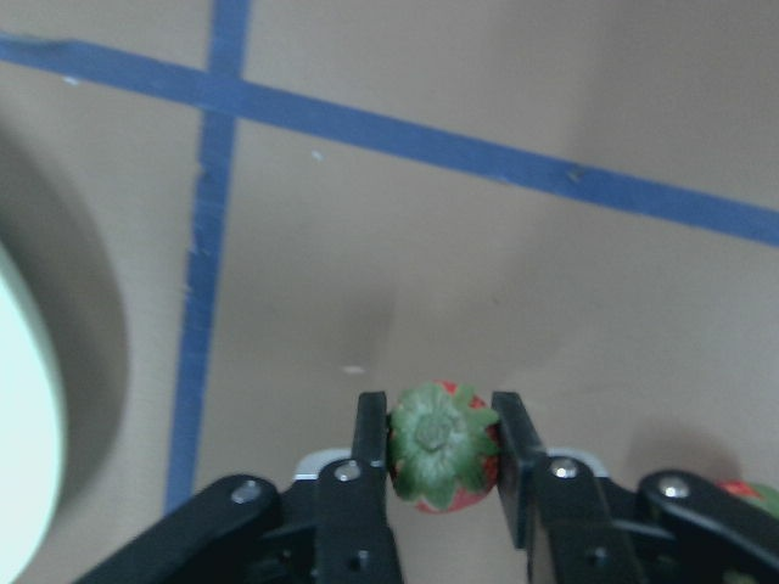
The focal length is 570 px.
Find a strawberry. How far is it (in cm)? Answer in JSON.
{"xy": [444, 449], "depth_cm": 13.4}
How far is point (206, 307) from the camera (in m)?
0.176
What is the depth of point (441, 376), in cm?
18.4
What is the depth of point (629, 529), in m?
0.100
